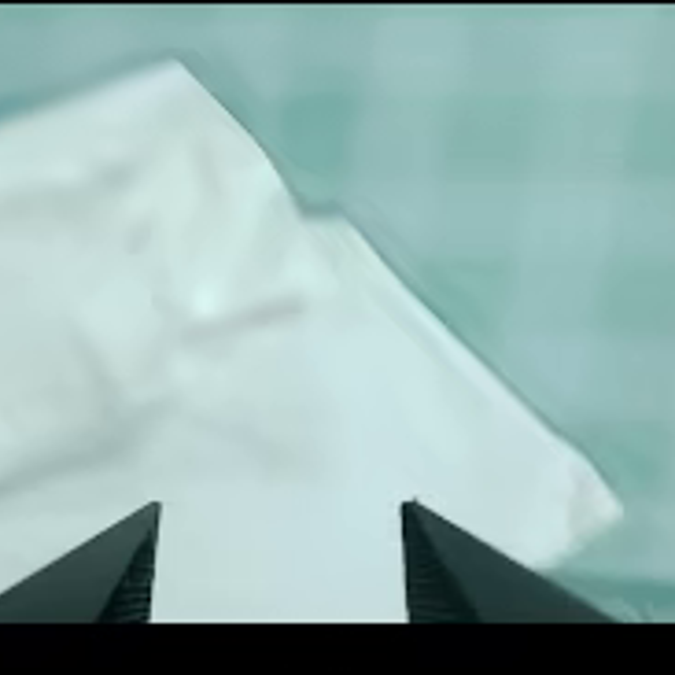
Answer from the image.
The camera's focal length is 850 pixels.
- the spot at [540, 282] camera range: 39 centimeters
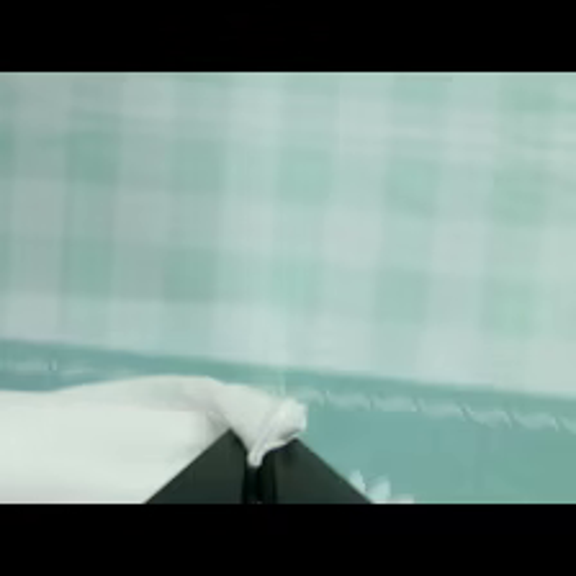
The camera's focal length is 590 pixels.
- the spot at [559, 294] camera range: 45 centimeters
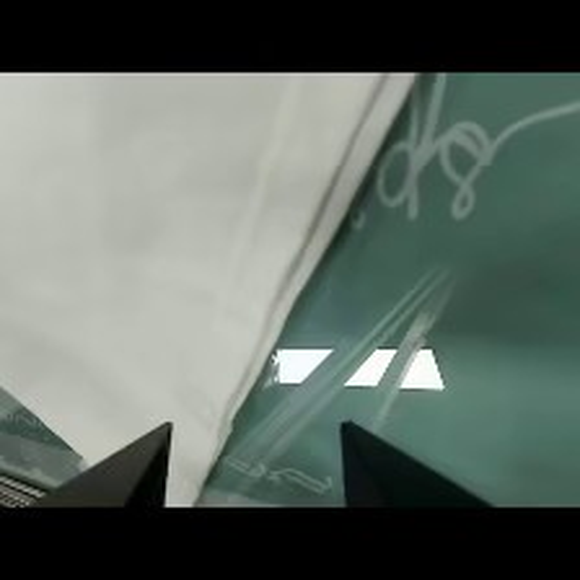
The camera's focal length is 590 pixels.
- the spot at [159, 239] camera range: 22 centimeters
